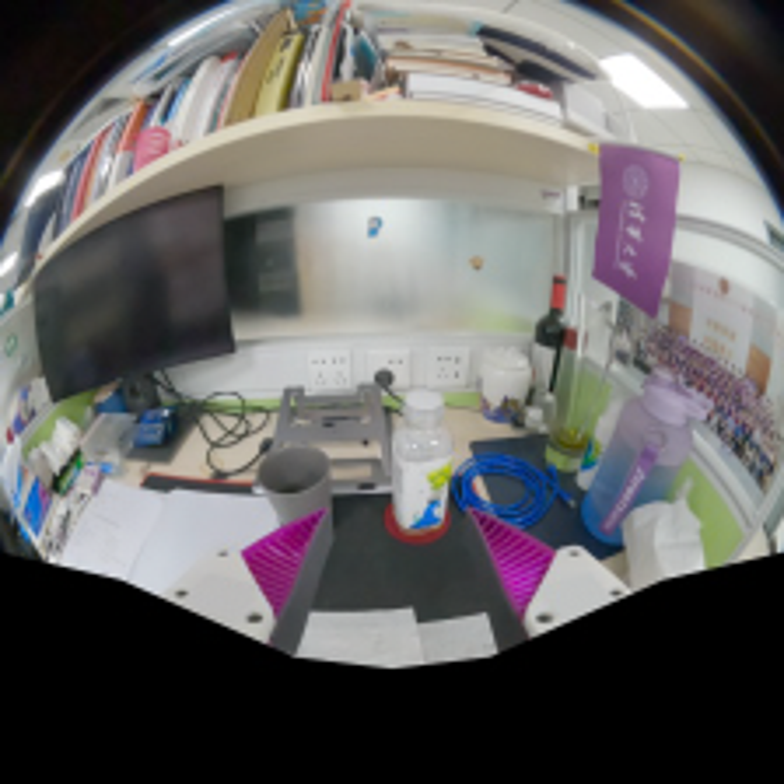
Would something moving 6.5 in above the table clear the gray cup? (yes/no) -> yes
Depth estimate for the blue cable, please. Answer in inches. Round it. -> 16 in
